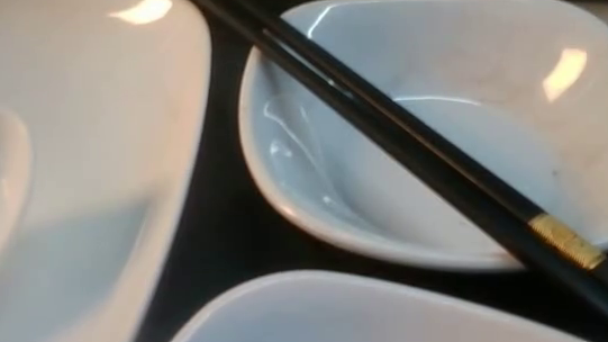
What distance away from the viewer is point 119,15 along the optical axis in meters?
0.364

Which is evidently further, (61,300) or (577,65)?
(577,65)

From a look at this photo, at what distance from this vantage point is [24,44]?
0.361m

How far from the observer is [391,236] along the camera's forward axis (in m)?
0.297

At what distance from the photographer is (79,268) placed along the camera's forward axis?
28.6 centimetres

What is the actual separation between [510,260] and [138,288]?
9.9 cm

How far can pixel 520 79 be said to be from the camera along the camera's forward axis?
348 mm

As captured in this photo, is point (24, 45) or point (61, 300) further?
point (24, 45)

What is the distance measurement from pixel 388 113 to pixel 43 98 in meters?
0.118

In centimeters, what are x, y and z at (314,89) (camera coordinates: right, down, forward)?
(0.3, -2.6, 32.3)

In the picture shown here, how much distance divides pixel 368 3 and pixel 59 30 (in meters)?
0.111

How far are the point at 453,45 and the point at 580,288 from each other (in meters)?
0.123

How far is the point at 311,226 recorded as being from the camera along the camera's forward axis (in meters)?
0.282

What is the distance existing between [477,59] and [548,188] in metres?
0.057

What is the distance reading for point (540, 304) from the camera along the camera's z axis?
0.876 feet

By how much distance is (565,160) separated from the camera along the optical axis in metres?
0.327

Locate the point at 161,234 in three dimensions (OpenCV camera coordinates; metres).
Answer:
(-0.040, 0.018, 0.287)

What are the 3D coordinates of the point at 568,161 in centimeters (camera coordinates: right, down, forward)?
(8.4, -0.3, 32.6)

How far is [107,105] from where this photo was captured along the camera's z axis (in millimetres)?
335

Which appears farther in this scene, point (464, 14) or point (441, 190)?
point (464, 14)

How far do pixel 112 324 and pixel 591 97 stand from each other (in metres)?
0.170
